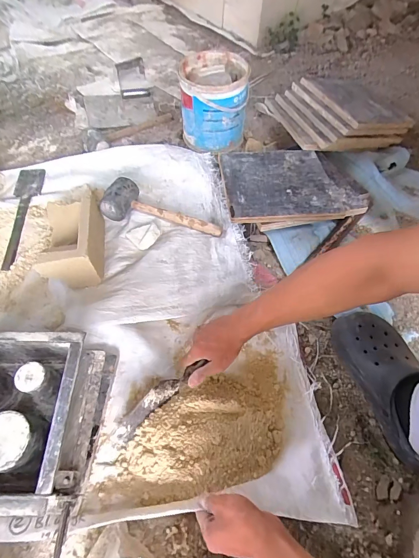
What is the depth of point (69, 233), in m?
0.634
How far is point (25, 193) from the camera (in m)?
0.752
